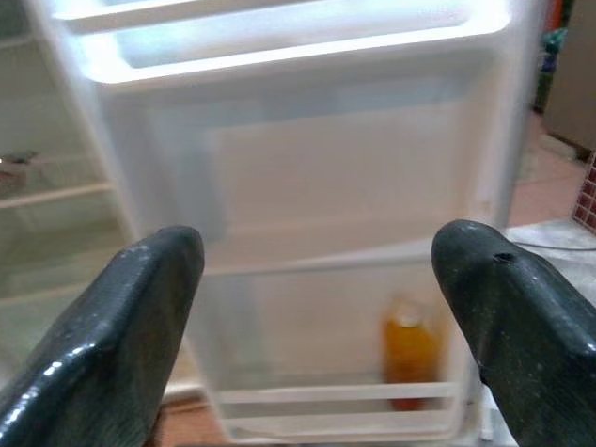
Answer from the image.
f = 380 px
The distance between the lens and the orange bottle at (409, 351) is 52.1 centimeters.
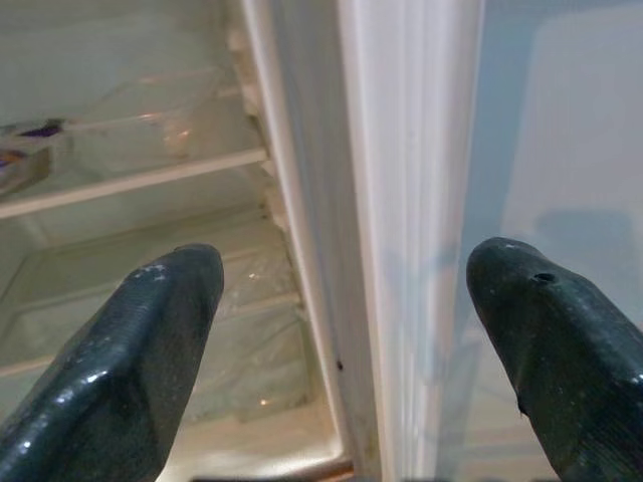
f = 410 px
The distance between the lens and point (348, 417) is 42.4 centimeters.
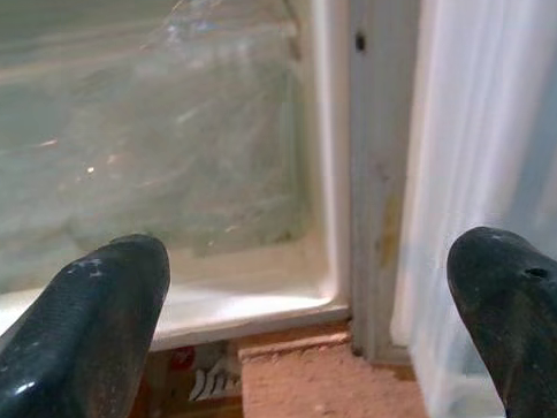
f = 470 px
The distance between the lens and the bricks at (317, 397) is 40.6 centimeters.
